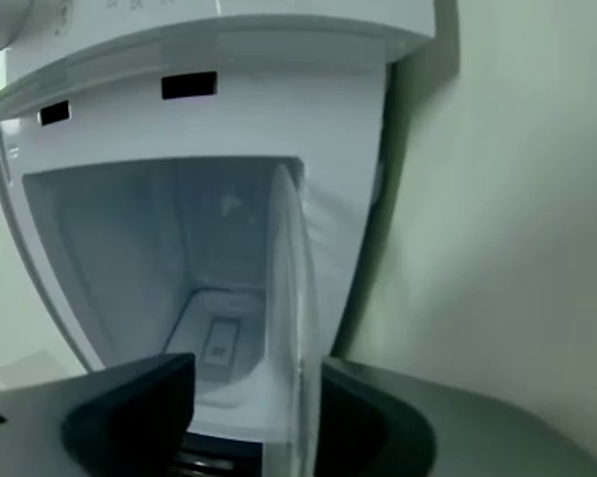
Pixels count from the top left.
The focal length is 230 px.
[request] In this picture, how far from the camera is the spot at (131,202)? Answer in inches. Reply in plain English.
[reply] In camera coordinates, the spot at (131,202) has a depth of 8 inches.
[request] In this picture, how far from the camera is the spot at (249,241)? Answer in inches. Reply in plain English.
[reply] In camera coordinates, the spot at (249,241) has a depth of 16 inches.
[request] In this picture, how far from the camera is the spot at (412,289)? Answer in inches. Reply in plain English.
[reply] In camera coordinates, the spot at (412,289) has a depth of 4 inches.
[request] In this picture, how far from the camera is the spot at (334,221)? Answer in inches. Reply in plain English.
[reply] In camera coordinates, the spot at (334,221) has a depth of 4 inches.
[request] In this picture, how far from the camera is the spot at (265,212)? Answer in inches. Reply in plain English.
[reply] In camera coordinates, the spot at (265,212) has a depth of 15 inches.
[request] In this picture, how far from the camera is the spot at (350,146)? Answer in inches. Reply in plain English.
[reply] In camera coordinates, the spot at (350,146) has a depth of 4 inches.
